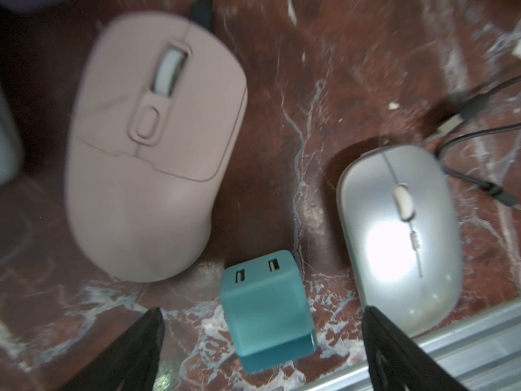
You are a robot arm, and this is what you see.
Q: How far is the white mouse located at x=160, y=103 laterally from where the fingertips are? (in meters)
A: Looks like 0.035 m left.
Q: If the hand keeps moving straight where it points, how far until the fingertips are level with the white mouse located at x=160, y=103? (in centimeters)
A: I'd say 1.8 cm.
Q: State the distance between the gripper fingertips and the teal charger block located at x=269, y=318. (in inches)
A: 0.4 in.
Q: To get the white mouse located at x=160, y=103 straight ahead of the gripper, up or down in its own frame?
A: You'd move up.
